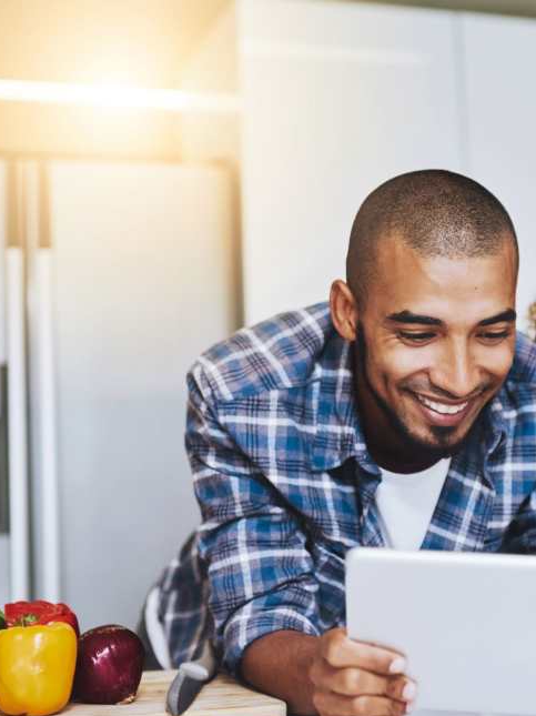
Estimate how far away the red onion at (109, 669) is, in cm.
79.9
